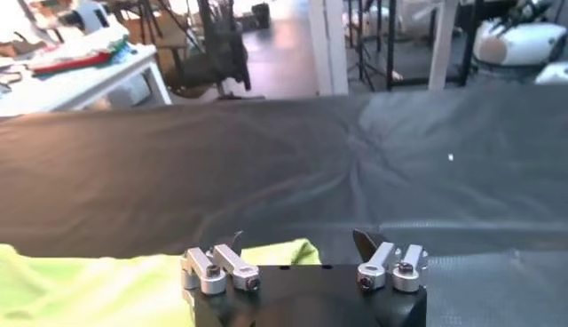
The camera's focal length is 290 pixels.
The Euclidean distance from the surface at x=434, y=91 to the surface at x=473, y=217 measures 26.2 centimetres.
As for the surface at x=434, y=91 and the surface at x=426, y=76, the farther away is the surface at x=426, y=76.
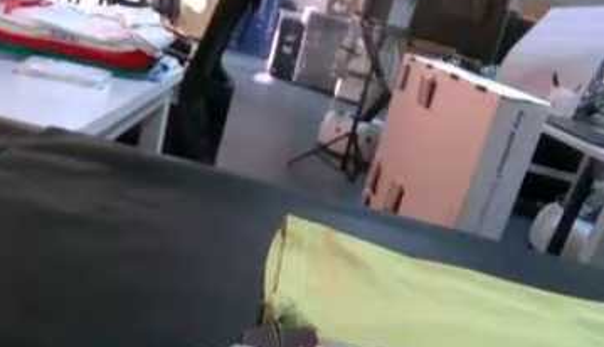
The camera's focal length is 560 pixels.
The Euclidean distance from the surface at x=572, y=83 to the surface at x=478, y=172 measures 131.0 centimetres.
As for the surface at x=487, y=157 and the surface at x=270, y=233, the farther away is the surface at x=487, y=157.
